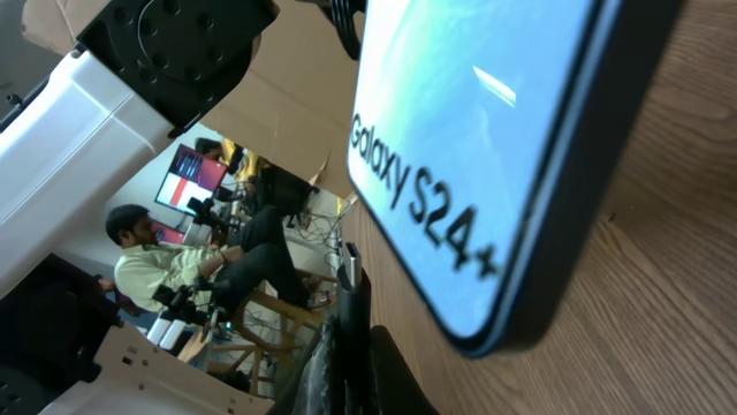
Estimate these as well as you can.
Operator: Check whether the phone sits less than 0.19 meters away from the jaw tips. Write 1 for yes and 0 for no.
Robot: 1
